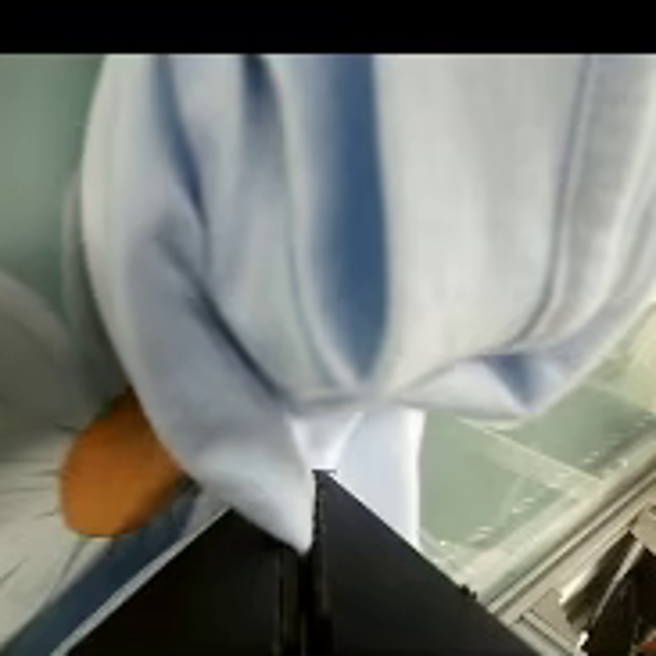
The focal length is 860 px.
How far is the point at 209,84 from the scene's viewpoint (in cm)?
12.9

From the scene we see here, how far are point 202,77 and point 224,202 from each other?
0.02 metres

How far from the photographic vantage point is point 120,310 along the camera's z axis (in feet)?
0.45

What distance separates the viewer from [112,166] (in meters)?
0.13

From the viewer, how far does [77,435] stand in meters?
0.15

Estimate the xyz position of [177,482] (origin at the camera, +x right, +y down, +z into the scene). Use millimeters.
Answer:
(-32, 32, 179)

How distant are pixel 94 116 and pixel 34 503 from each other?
0.231ft

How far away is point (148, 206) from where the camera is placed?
132 mm

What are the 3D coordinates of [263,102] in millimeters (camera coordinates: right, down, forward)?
(-10, -36, 137)

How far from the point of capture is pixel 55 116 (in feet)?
0.39

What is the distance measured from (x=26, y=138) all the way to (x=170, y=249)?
2.9 centimetres

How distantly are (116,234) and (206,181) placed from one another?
0.02 meters

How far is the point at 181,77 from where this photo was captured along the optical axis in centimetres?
12.6

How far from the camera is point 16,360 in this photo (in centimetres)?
13.3

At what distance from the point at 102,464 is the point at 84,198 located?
0.06 m

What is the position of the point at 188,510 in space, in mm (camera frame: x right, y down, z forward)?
(-31, 40, 187)

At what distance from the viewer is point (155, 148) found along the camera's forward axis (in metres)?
0.13

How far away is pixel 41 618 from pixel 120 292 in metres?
0.07
